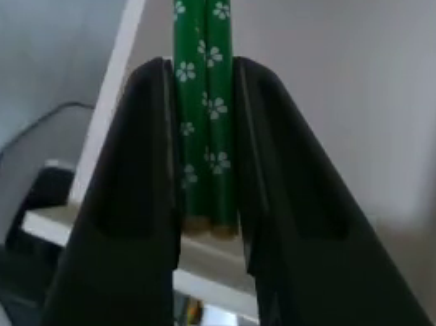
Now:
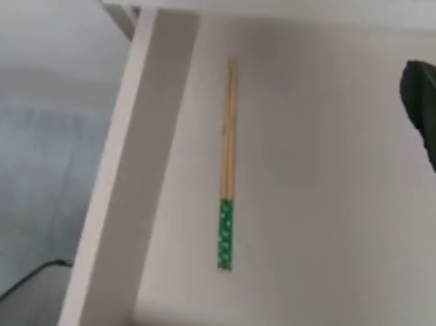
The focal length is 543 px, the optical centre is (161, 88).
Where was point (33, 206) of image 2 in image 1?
[49, 54]
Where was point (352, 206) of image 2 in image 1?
[353, 57]
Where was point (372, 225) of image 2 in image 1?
[369, 75]
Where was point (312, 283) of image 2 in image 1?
[309, 123]
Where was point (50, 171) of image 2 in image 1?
[65, 22]
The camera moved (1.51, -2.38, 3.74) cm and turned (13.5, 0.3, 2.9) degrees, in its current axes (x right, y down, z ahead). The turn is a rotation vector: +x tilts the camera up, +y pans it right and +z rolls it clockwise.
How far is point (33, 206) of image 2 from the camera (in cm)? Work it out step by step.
Same point in image 1: (49, 54)
Lens distortion: small
With the camera's turn undone = (49, 54) rotated by (-13.5, -0.3, -2.9) degrees = (46, 189)
Disparity in y = 189 - 206 = -17 px
Pixels from centre = 189 - 88 = 101 px
Depth = (focal length * move down - pixels from centre * move ahead) / disparity = (543 * (-2.38) - 101 * 3.74) / (-17) = (-1292.34 - 377.74) / (-17) = -1670.08 / (-17) = 98.2 cm
